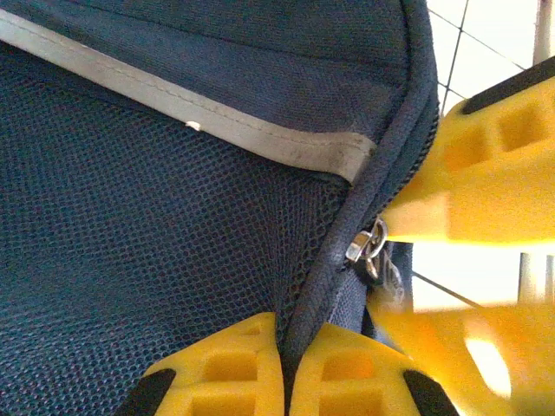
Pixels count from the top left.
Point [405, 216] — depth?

9.2 cm.

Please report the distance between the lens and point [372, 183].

7.2 cm.

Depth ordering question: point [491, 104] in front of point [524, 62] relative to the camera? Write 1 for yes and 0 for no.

1

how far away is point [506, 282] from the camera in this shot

26.9 cm.

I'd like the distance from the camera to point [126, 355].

10.4 cm.

